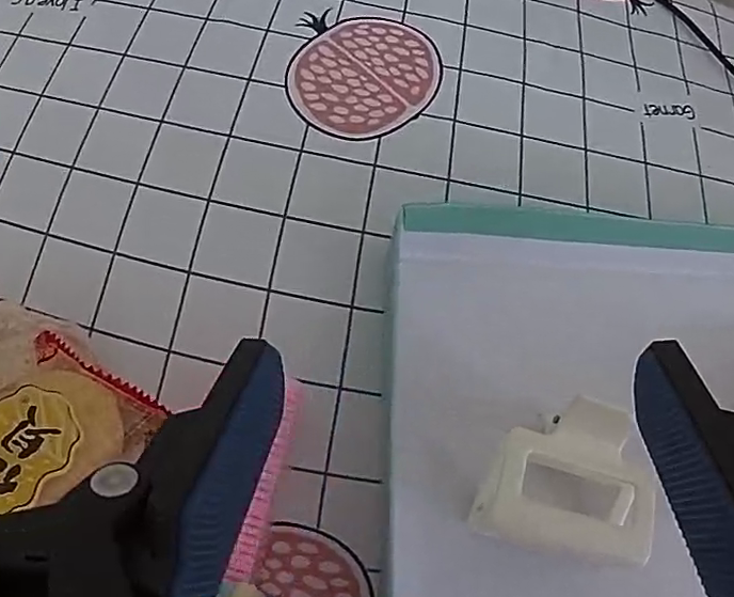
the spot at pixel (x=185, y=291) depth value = 223 millimeters
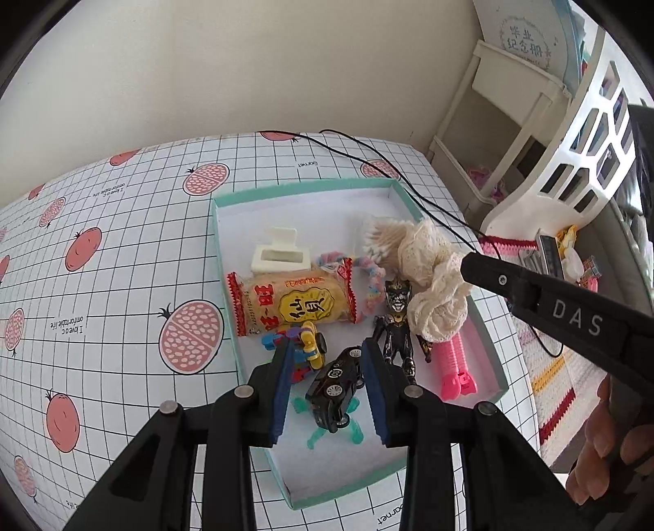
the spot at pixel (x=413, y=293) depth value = 220 millimeters
